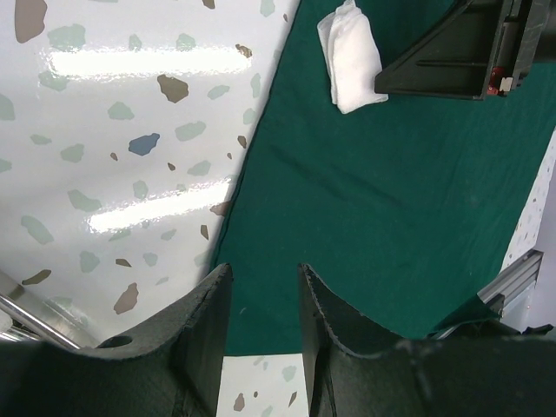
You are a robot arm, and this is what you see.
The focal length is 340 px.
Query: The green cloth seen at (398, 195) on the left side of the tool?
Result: No.
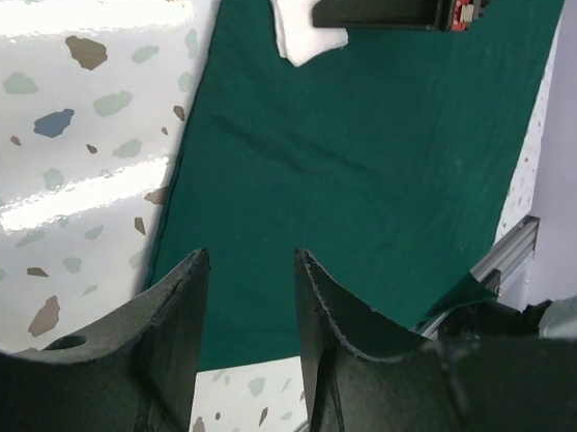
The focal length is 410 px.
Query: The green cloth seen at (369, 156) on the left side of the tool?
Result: No.
